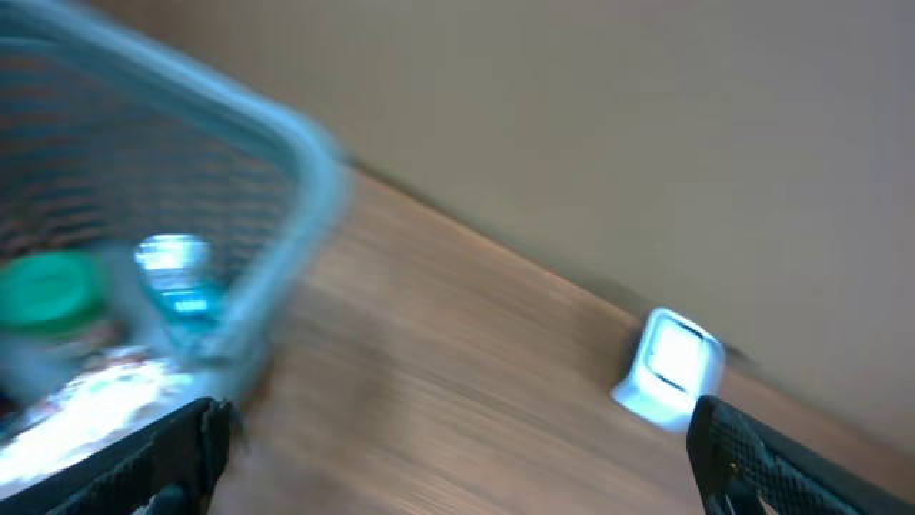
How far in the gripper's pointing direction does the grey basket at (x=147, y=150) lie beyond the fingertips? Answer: Estimated 30.1 centimeters.
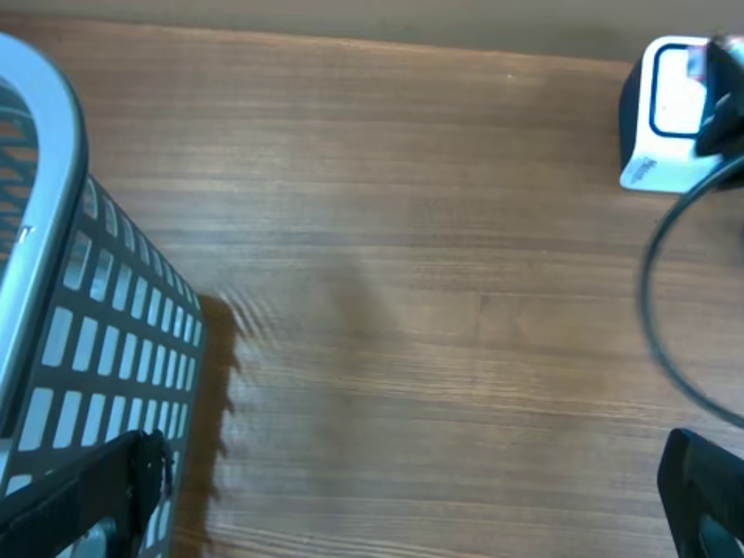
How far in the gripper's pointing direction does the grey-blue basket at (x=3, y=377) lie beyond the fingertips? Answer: Estimated 7.3 centimeters.
